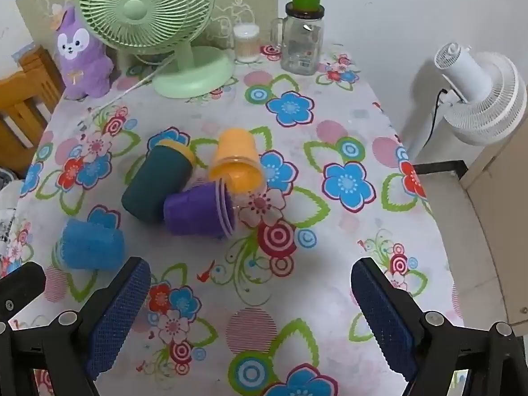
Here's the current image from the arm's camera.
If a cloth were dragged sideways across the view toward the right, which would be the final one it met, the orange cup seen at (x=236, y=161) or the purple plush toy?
the orange cup
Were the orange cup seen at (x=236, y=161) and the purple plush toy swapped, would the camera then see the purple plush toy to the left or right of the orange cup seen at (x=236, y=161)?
right
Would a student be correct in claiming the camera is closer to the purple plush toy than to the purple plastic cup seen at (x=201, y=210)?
no
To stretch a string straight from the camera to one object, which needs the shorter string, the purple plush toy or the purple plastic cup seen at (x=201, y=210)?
the purple plastic cup
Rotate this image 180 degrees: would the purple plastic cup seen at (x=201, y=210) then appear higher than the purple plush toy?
yes
